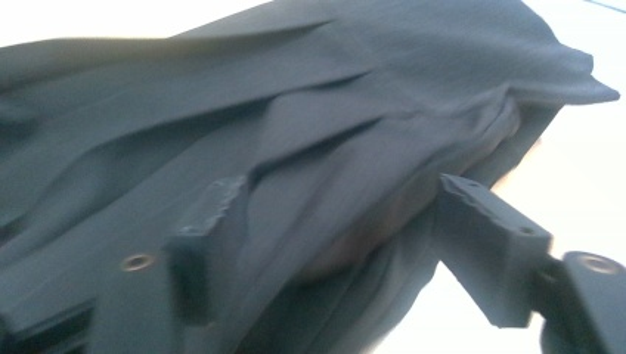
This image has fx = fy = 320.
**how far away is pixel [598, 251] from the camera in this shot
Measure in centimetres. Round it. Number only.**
18

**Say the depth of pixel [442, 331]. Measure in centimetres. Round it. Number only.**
17

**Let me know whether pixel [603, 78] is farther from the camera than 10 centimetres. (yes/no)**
yes

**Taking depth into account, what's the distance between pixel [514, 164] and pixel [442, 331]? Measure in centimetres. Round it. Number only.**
12

